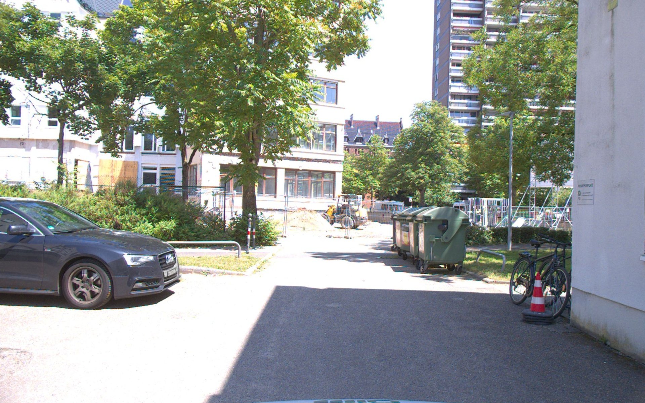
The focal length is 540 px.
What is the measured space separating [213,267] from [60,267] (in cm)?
409

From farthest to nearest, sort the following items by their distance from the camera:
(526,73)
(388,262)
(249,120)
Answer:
(526,73), (249,120), (388,262)

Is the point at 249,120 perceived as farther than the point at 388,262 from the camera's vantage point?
Yes

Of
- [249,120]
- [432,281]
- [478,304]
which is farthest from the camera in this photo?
[249,120]

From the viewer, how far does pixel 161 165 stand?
163 ft

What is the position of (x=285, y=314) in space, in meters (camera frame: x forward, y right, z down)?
(7.33, -0.57, 1.50)

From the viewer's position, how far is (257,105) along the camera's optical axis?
16139 millimetres

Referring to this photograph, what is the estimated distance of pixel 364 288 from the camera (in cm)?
943

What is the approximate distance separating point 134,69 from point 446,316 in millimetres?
14609

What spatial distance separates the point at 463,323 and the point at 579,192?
2.18 m

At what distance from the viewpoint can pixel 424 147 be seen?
58840 millimetres

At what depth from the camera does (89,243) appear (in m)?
7.22

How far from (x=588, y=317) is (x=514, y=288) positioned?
2.12 m

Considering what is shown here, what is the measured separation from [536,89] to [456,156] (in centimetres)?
4268

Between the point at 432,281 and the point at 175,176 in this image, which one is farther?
the point at 175,176

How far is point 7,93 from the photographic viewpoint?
1695 cm

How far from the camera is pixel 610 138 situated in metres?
6.21

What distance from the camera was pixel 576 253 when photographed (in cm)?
677

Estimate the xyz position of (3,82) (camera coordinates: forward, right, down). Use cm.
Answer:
(1699, -1017, -345)

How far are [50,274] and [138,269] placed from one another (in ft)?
3.63

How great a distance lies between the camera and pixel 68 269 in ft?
23.2

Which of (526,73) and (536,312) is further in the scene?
(526,73)

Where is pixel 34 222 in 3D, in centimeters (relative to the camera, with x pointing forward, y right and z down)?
(732, -396, 31)
